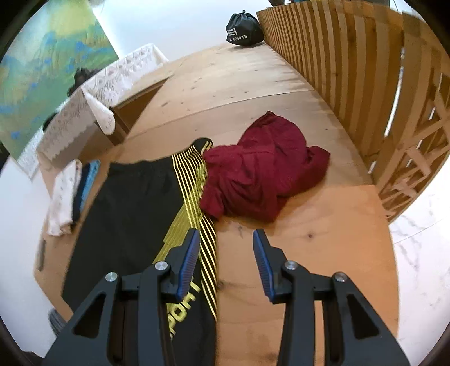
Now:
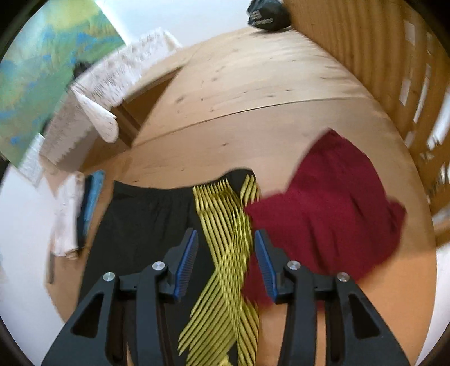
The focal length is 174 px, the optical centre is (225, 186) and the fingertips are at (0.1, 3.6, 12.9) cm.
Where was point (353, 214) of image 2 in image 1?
[280, 159]
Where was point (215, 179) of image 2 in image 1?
[186, 148]
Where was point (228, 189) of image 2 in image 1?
[194, 151]
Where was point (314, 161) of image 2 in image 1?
[254, 131]
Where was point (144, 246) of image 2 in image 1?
[130, 211]
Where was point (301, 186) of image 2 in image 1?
[244, 146]
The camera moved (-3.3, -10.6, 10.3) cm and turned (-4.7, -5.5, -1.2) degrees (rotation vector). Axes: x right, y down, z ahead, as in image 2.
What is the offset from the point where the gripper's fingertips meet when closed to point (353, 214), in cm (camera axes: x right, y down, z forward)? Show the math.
In image 1: (280, 159)
Lens distortion: too large to triangulate
Estimated depth ≈ 15.3 cm
Right of the camera ≈ 14.3 cm
Down from the camera ≈ 3.1 cm
Offset = (right, down, depth) − fingertips = (14.3, 3.1, 15.3) − (0.1, 3.6, 12.9) = (14.2, -0.5, 2.4) cm
If I closed now, would that point be between the fingertips? no
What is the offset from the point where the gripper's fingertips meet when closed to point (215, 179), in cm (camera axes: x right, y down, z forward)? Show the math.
In image 1: (186, 148)
Lens distortion: small
Without the rotation = (186, 148) rotated by (4.7, 5.5, 1.2) degrees = (204, 133)
Disparity in y = 133 − 179 = -46 px
Pixels from centre = 133 − 186 = -53 px
Depth = (focal length × move down − pixels from centre × move ahead) / disparity = (174 × (-10.6) − (-53) × 10.3) / (-46) = (-1844.4 − (-545.9)) / (-46) = -1298.5 / (-46) = 28.2 cm
Right of the camera = (x − centre x) × depth / focal length = (215 − 225) × 28.2 / 174 = -1.6 cm
Down from the camera = (y − centre y) × depth / focal length = (179 − 186) × 28.2 / 174 = -1.1 cm
Offset = (right, down, depth) − fingertips = (-1.6, -1.1, 28.2) − (0.1, 3.6, 12.9) = (-1.7, -4.7, 15.3) cm
If I closed now, would that point be between the fingertips? no
